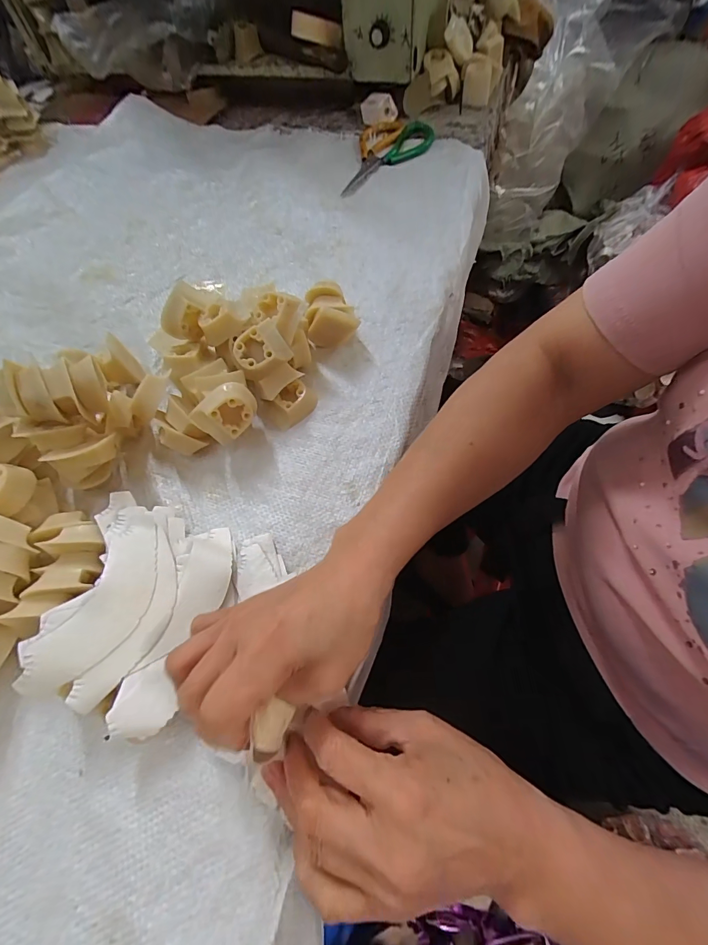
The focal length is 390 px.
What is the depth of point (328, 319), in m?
0.347
